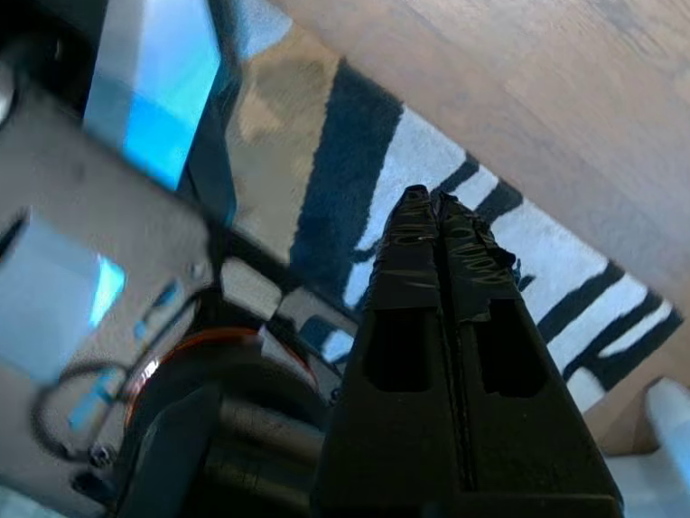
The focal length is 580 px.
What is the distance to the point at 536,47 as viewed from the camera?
0.654 m

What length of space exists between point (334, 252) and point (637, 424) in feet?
1.784

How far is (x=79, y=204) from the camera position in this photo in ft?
0.876

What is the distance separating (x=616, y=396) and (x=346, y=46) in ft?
2.077

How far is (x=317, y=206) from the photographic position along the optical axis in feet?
2.432

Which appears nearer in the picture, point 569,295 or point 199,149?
point 199,149

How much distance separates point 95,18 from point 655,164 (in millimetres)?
635

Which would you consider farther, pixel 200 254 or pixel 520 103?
pixel 520 103

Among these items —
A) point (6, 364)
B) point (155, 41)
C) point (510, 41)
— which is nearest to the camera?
point (6, 364)

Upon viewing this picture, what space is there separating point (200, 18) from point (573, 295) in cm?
59.0

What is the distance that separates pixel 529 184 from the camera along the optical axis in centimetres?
72.0

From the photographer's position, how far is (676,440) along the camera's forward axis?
809 mm

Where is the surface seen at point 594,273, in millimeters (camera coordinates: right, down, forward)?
(335, 20, 768)

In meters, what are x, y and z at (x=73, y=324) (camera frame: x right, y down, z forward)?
(-0.123, 0.030, 0.271)

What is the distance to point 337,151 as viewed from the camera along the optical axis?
2.326 feet

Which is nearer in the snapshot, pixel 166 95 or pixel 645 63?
pixel 166 95

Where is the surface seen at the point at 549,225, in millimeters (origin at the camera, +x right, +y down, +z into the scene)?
(263, -43, 741)

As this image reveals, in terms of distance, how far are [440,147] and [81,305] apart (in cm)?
51.4

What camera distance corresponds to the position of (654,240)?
748mm

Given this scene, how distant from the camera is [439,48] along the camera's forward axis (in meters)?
0.657

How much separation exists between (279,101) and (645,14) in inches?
16.92

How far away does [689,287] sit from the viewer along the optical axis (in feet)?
2.549

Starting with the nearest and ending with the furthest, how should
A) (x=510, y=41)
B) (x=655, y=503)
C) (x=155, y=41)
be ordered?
(x=155, y=41)
(x=510, y=41)
(x=655, y=503)
